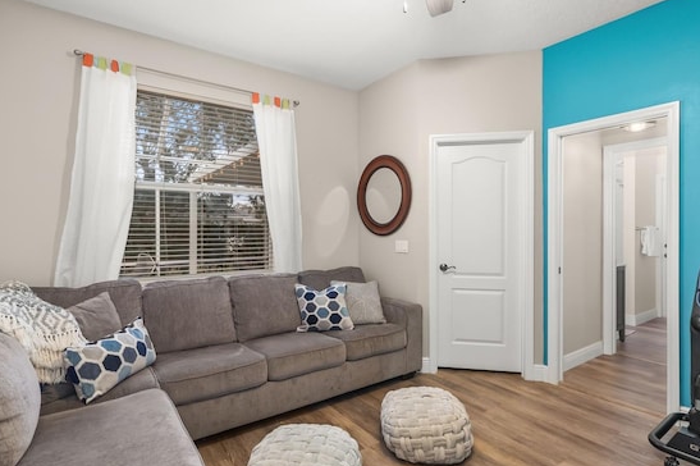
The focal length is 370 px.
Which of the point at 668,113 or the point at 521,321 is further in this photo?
the point at 521,321

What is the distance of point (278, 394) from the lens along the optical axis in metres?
2.47

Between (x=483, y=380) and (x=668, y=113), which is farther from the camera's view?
(x=483, y=380)

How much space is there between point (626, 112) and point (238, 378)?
3190 mm

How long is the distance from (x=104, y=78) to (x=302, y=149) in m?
1.63

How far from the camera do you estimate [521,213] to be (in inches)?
125

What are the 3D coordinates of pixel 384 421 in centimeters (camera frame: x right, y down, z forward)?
(20, 109, 211)

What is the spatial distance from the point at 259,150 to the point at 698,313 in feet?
10.9

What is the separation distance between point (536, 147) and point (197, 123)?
287cm

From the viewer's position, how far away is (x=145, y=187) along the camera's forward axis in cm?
295

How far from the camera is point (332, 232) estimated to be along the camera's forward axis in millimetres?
3865

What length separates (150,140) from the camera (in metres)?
2.99

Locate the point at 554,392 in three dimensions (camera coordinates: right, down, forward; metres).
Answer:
(1.62, 1.26, 2.85)

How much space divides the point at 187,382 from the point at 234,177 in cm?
183

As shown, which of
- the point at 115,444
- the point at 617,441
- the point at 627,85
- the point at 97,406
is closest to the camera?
the point at 115,444

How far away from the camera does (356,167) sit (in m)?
4.06

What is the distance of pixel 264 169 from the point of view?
11.0 ft

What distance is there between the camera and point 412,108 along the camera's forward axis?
343cm

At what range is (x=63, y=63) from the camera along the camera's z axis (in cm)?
265

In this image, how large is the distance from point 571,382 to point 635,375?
63 centimetres

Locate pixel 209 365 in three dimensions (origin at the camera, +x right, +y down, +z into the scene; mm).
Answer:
(-845, 800, 2251)

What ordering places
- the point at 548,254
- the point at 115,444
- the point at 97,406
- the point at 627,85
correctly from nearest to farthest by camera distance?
the point at 115,444, the point at 97,406, the point at 627,85, the point at 548,254

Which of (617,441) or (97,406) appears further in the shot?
(617,441)
